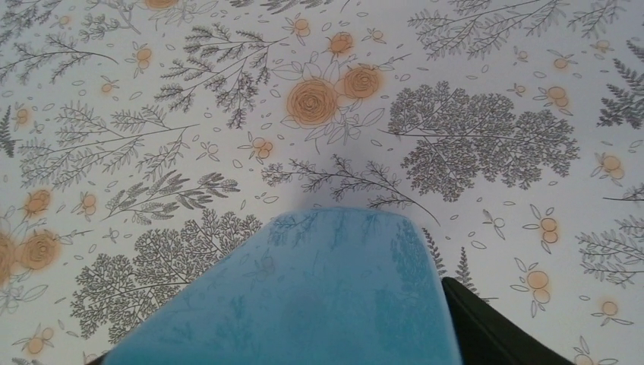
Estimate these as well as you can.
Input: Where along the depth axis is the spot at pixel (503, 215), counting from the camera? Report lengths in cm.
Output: 21.9 cm
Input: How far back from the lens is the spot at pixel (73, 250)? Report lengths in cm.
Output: 24.6 cm
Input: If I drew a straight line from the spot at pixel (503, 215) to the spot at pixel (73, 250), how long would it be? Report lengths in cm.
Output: 31.5 cm
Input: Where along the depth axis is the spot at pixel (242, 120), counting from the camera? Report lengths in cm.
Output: 25.5 cm
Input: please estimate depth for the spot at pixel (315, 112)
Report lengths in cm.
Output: 25.0 cm
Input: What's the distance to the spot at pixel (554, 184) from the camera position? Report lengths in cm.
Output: 22.0 cm
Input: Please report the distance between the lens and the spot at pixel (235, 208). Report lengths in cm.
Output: 24.0 cm
